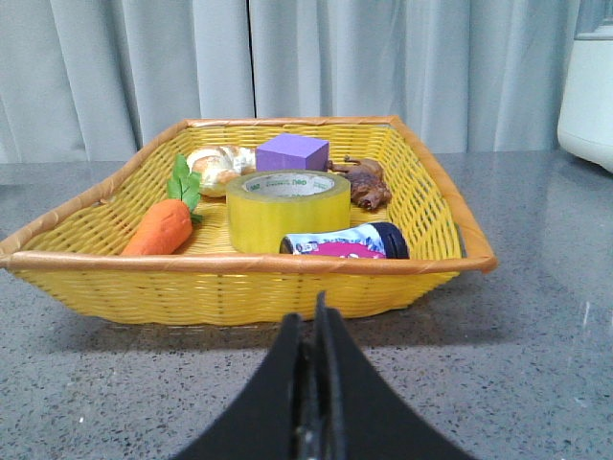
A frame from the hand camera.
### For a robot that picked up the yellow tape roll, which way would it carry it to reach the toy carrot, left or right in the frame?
left

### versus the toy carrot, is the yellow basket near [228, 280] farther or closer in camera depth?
closer

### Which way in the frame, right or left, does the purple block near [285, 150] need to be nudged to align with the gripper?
right

